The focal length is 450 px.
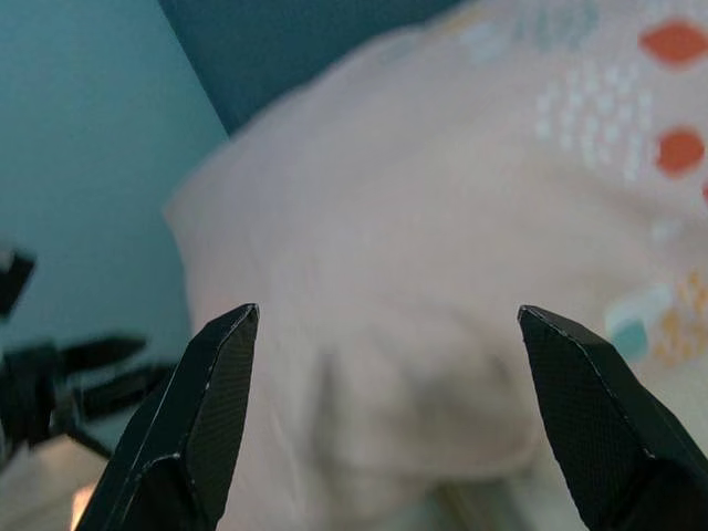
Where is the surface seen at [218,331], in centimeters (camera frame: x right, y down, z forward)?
(-2.8, 1.4, 9.0)

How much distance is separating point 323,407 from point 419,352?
5.0 cm

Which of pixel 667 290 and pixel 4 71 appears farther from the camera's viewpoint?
pixel 4 71

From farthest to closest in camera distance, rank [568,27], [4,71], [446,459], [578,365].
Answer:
[4,71], [568,27], [446,459], [578,365]

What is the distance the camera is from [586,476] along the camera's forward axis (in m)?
0.08

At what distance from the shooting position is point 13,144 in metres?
0.47

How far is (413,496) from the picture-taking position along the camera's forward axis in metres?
0.20

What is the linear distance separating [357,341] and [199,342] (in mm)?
126

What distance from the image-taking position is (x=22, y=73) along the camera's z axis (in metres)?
0.44

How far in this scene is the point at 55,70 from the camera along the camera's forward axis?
452mm

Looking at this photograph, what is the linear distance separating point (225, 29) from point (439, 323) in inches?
13.85

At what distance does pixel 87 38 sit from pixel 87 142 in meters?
0.11

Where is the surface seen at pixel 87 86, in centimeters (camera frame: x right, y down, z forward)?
(-28.3, -18.4, 46.9)

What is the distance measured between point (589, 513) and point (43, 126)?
57.6cm

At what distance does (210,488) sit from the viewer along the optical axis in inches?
2.89

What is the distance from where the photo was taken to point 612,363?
3.17 inches

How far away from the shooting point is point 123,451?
6.6cm

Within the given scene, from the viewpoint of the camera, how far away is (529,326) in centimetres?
10.8

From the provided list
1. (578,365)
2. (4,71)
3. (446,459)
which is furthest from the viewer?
(4,71)

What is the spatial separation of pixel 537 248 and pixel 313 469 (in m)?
0.14

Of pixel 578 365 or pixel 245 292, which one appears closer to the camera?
pixel 578 365

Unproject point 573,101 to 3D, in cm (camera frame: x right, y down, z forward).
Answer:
(12.0, -8.8, 24.6)

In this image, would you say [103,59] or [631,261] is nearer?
[631,261]
